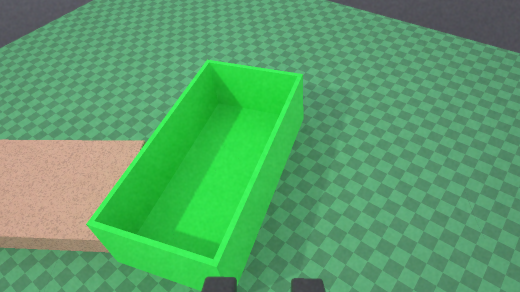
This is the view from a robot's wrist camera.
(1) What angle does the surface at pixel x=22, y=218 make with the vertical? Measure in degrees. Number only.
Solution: 90
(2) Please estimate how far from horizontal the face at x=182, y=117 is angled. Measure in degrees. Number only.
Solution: 90
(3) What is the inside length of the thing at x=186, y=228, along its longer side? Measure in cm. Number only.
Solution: 19
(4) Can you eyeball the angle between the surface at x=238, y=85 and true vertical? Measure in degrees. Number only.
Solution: 0
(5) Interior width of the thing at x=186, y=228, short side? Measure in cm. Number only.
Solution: 10
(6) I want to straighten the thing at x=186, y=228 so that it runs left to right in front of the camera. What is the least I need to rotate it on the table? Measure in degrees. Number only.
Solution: 70
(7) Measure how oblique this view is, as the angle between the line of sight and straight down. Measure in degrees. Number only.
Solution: 41
